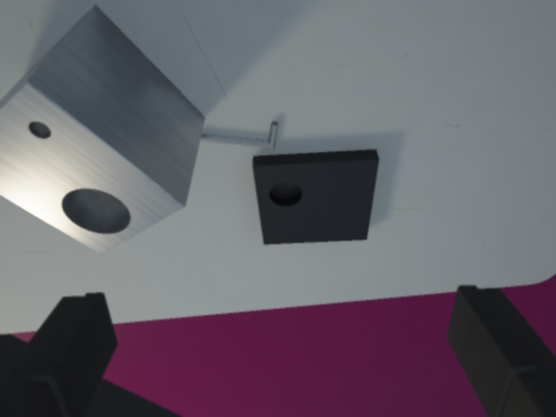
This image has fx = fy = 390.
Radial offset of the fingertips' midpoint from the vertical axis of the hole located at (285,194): 1.9 in
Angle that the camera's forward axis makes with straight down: 46 degrees
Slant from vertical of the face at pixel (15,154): 90 degrees
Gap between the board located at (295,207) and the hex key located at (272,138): 0.2 in
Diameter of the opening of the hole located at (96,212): 1.0 in
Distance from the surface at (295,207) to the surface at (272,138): 1.9 in
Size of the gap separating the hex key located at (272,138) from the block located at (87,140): 0.2 in
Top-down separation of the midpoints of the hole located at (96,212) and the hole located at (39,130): 1.5 in
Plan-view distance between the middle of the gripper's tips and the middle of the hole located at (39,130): 3.4 in
